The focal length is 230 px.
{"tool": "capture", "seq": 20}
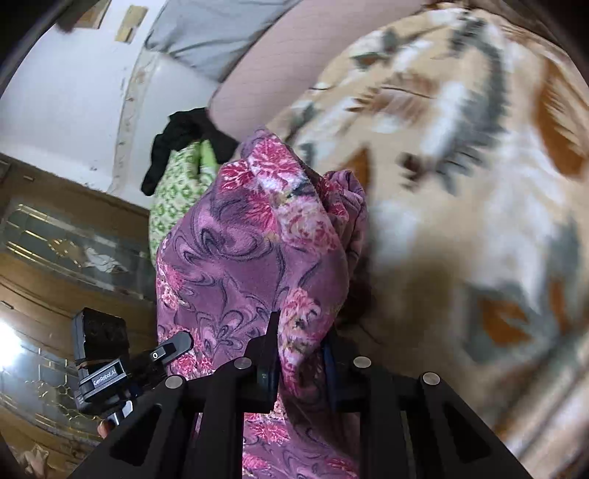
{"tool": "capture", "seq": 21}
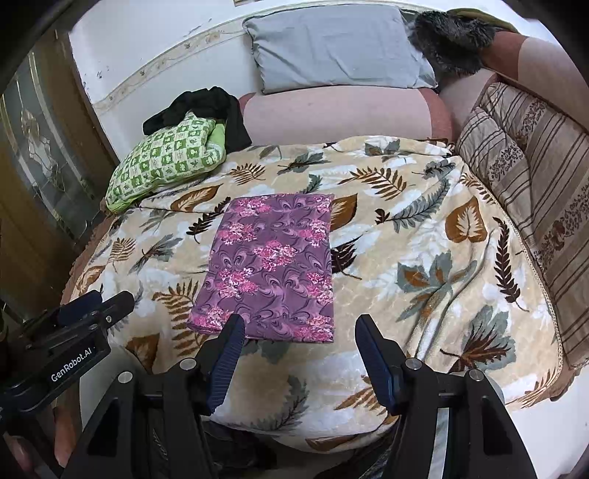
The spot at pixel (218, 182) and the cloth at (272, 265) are 439 mm apart.
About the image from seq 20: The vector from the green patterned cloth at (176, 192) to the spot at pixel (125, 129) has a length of 660 mm.
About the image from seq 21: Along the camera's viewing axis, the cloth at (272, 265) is 361 mm out.
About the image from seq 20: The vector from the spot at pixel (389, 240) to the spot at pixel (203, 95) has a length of 883 mm.
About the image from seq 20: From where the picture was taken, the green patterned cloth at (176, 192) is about 579 mm away.
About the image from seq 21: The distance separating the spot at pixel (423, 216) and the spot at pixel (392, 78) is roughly 571 mm.
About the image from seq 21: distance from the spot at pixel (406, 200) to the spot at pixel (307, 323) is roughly 342 mm
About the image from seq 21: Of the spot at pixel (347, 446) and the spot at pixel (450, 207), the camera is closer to the spot at pixel (347, 446).
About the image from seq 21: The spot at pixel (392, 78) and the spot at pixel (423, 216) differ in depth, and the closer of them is the spot at pixel (423, 216).
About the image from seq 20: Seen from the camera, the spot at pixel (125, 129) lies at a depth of 726 mm.
